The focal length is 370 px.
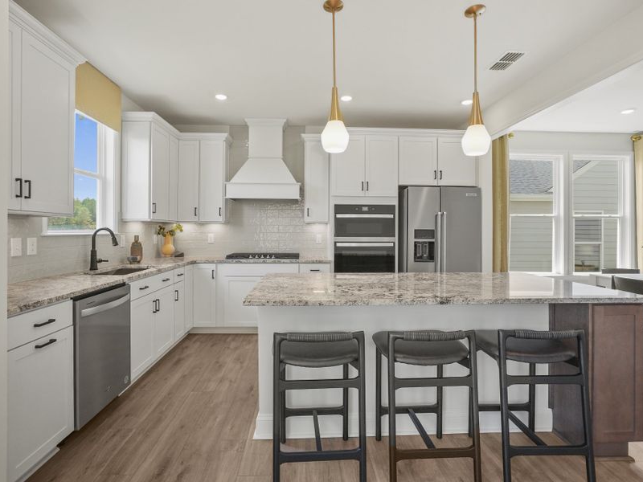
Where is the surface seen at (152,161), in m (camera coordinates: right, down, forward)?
(-1.75, -0.82, 3.79)

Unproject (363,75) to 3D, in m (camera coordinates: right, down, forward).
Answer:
(0.38, -1.52, 3.36)

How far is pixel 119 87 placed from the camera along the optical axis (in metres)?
3.63

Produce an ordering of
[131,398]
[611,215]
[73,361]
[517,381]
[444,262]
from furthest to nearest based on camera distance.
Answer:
[611,215], [444,262], [131,398], [73,361], [517,381]

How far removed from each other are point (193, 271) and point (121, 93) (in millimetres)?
2025

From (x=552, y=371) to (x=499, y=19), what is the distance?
7.58ft

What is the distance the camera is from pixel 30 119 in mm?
2078

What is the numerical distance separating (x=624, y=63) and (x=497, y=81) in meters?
1.15

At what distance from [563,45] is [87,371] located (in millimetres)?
4019

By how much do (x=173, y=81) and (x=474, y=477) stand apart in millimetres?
3845

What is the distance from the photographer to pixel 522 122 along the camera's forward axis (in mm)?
3757

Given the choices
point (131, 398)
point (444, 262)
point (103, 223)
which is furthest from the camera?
point (444, 262)

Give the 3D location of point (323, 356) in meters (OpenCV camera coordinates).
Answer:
(0.01, 0.53, 1.68)

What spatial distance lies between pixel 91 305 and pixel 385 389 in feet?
5.95

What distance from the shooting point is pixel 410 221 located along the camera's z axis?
14.1 feet

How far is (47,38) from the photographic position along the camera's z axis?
85.4 inches

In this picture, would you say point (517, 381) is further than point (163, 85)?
No

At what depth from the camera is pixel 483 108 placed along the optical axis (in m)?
4.26

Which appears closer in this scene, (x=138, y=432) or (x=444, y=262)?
(x=138, y=432)

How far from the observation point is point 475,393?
65.9 inches

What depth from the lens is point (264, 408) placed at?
215 centimetres

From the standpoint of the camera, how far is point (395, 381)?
64.3 inches

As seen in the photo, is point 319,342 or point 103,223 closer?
point 319,342
